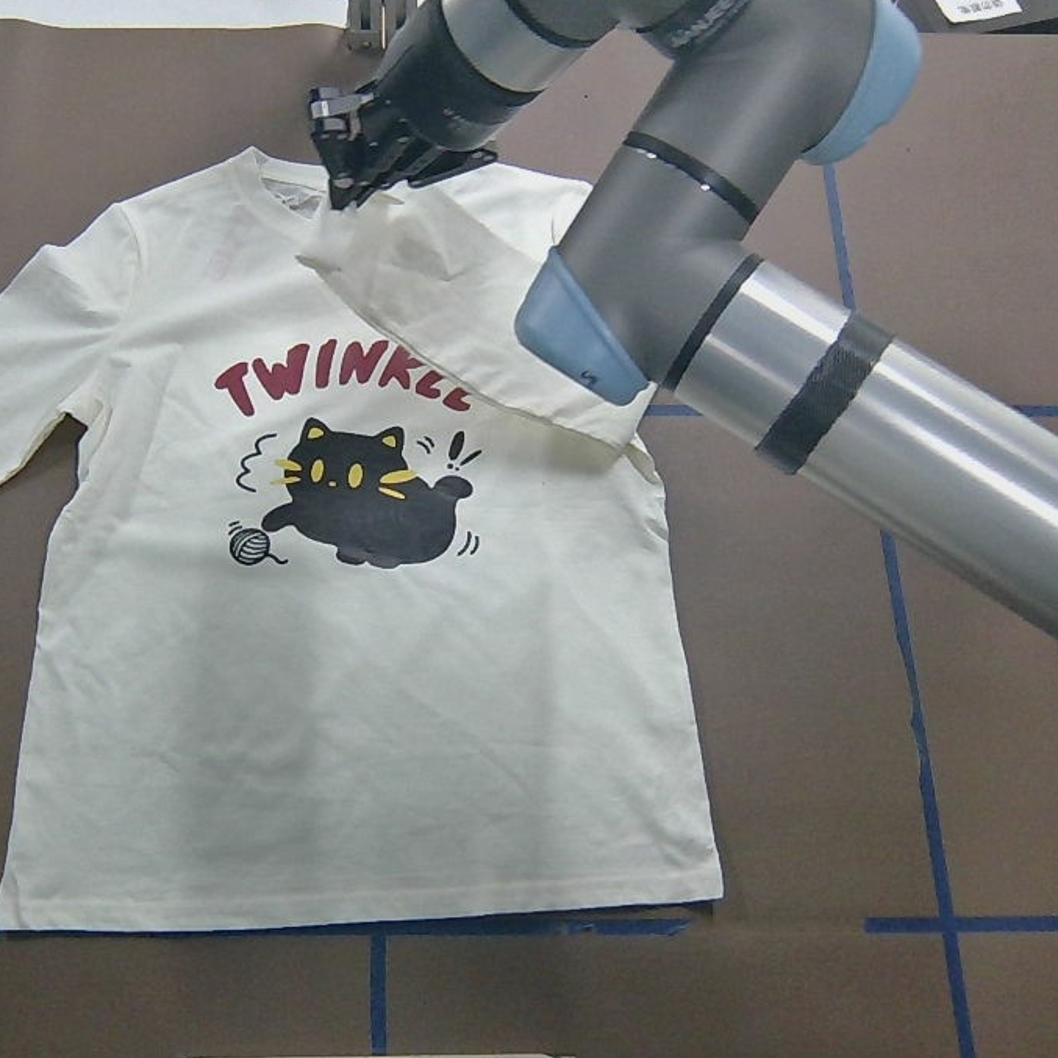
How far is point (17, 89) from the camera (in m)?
1.007
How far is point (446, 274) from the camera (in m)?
0.832
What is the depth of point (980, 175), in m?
0.983
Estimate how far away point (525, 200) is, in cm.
97.3
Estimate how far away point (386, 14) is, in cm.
99.2
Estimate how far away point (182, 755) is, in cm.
79.4
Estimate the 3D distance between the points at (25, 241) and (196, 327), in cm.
17.5
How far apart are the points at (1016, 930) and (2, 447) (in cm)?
83.9
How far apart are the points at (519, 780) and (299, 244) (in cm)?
48.9
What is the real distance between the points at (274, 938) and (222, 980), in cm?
4.3
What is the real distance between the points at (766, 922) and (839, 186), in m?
0.640
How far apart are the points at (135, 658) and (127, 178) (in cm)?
44.4
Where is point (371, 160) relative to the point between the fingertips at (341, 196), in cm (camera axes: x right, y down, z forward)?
2.2, 0.1, -6.9
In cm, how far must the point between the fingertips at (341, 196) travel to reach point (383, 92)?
13.1
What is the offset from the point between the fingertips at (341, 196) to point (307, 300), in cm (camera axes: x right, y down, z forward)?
-4.3, 2.0, 21.7
